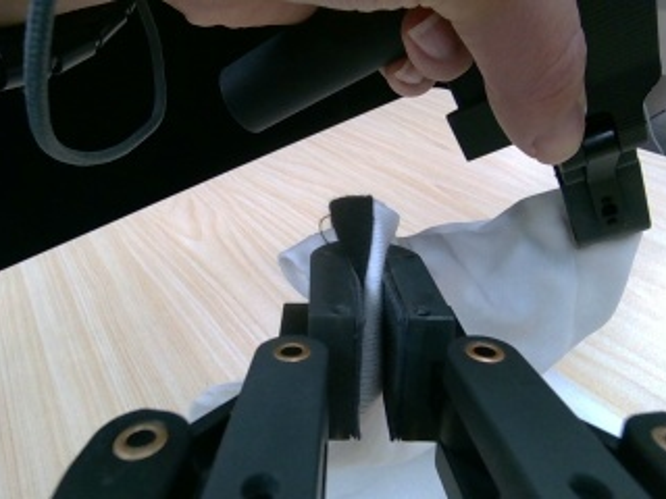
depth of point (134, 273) 34.3 centimeters.
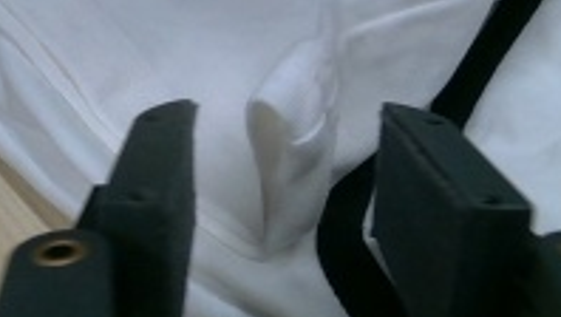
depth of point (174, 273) 7.4 centimeters.
